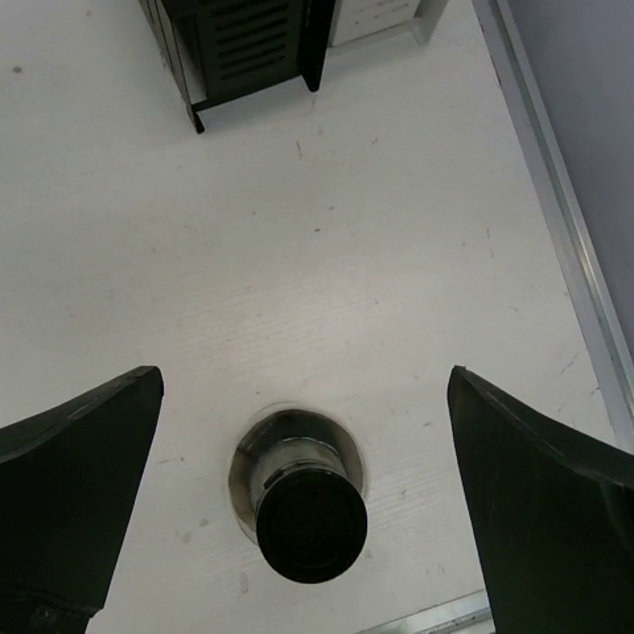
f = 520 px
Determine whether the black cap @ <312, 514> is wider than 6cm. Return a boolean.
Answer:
False
